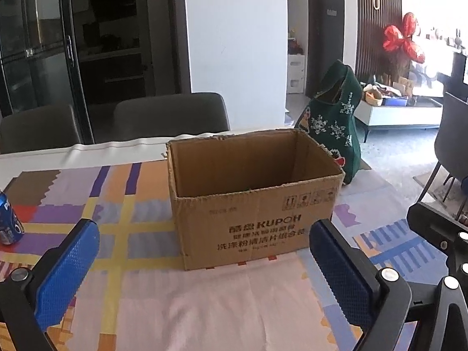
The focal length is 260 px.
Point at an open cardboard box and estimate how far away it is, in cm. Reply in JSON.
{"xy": [249, 223], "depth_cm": 31.6}
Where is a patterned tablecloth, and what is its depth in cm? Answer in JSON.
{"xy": [166, 323], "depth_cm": 27.7}
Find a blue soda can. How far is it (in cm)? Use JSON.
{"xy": [2, 217], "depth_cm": 35.3}
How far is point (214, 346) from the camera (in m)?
0.245
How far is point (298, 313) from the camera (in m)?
0.274
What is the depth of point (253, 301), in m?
0.302
